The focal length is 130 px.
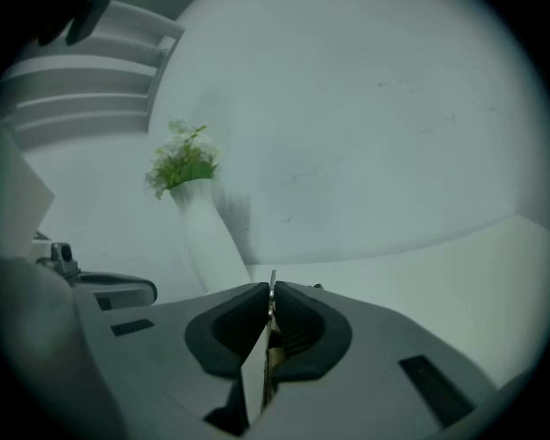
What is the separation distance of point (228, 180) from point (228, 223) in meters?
0.12

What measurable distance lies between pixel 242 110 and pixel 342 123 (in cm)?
23.5

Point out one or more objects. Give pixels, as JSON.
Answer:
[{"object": "thin metal clip", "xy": [271, 292]}]

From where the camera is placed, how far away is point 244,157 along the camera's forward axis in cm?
30.2

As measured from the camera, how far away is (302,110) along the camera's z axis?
212mm

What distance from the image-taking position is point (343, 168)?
0.21 metres

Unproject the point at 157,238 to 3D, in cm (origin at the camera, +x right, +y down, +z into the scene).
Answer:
(-64.7, 10.8, 58.9)

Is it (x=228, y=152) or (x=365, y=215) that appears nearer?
(x=365, y=215)

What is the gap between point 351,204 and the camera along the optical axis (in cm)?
22.6

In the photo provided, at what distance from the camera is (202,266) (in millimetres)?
220

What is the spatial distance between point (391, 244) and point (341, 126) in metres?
0.24

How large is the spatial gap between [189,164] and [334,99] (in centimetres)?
27.7

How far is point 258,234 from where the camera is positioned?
34.6 cm

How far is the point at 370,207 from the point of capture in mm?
210

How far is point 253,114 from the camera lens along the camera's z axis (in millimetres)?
257

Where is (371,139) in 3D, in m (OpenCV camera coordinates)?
(0.167, -0.138, 0.177)

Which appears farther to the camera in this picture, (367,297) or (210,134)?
(210,134)
